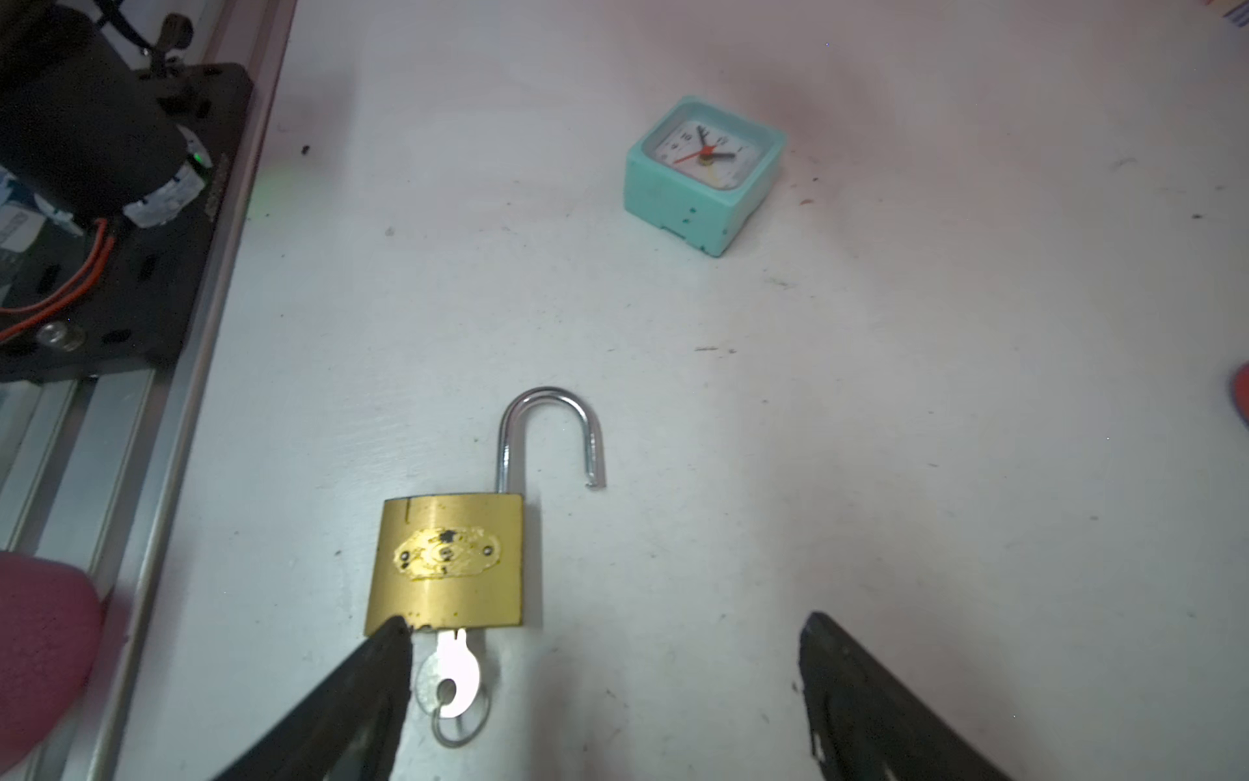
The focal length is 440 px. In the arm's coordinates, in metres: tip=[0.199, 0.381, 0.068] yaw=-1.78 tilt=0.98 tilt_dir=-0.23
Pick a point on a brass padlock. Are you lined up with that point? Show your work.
Brass padlock: pixel (449, 560)
Where the gripper would land if lowered vertically: (589, 643)
Gap right in the image ≈ -0.046 m
Gap up in the image ≈ 0.022 m
Image right, in the arm's axes = (cos(yaw), sin(yaw)) = (cos(-1.78), sin(-1.78)) = (-0.208, -0.978)
Image up, in the arm's axes = (-sin(yaw), cos(yaw)) = (0.978, -0.208)
Move = gap right · image right + gap up · image up = -0.046 · (-0.208, -0.978) + 0.022 · (0.978, -0.208) = (0.031, 0.040) m
New position = tip + move = (0.199, 0.381) + (0.031, 0.040) = (0.230, 0.421) m
Distance to move = √(0.031² + 0.040²) = 0.051 m
Lined up (within 0.02 m)? 0.051 ≥ 0.02, so no
